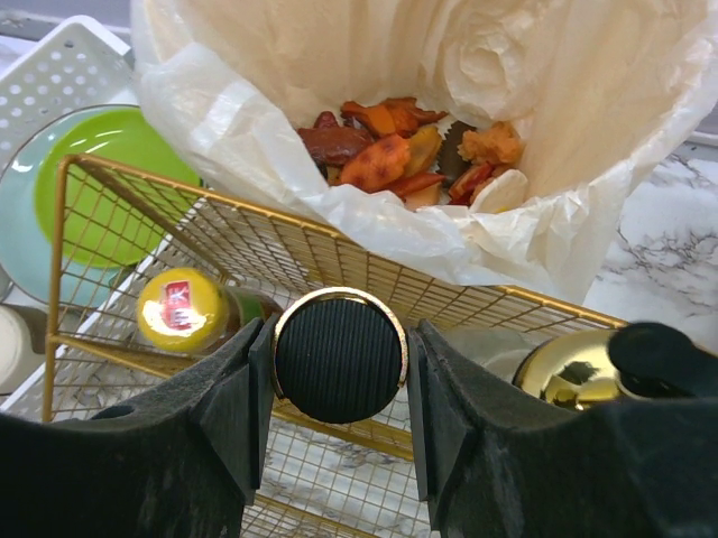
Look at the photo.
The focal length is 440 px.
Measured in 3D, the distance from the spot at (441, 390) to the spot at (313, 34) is 31.6 centimetres.
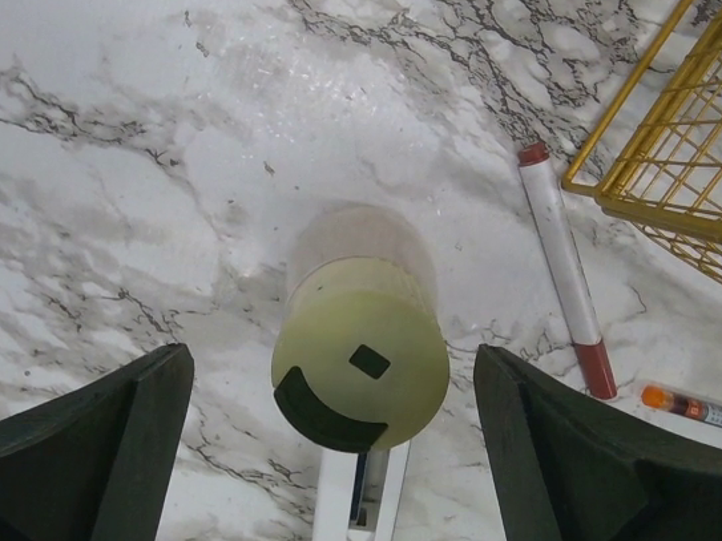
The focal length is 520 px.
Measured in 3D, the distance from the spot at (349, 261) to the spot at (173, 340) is 13.2 centimetres.
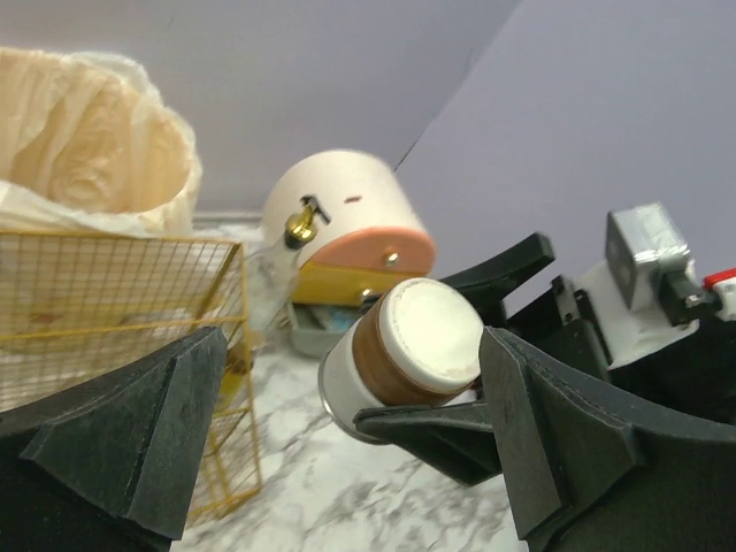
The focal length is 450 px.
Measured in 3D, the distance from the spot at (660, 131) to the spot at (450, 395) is 61.9 centimetres.
